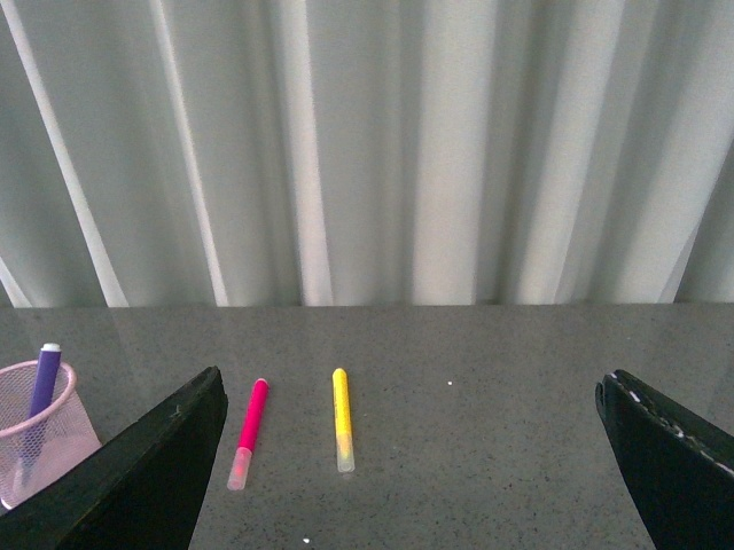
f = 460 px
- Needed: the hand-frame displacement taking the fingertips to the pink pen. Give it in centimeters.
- 12.5 centimeters left, 28.2 centimeters down and 23.6 centimeters forward to reach the pink pen.
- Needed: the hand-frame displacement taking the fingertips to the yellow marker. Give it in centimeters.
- 3.3 centimeters left, 28.1 centimeters down and 23.6 centimeters forward to reach the yellow marker.
